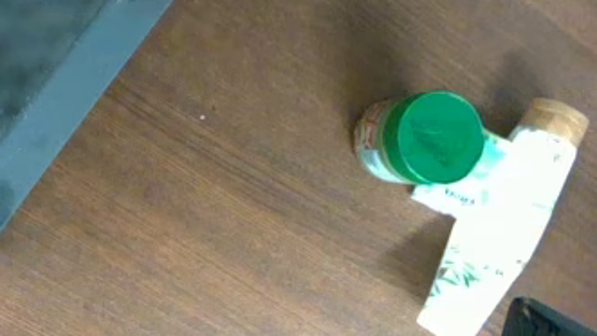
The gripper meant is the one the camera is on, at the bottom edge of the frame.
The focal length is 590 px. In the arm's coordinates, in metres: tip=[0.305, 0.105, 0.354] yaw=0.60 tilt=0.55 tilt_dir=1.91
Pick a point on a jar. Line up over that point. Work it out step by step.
Jar: at (421, 136)
Spot straight below the gripper: (140, 203)
Offset right in the picture: about 0.189 m
Offset up in the picture: about 0.051 m
Picture right, in the arm's axes = (cos(yaw), sin(yaw)) = (cos(0.60), sin(0.60)) = (0.825, 0.565)
Picture up, in the arm's axes = (-sin(yaw), cos(yaw)) = (-0.565, 0.825)
Move = offset right * picture right + offset up * picture up = 0.189 * (0.825, 0.565) + 0.051 * (-0.565, 0.825) = (0.127, 0.149) m
Target = tip + move = (0.305, 0.105) + (0.127, 0.149) = (0.432, 0.254) m
Length of the move = sqrt(0.127^2 + 0.149^2) = 0.196 m
Lined up to begin with (within 0.02 m)? 0.196 >= 0.02, so no
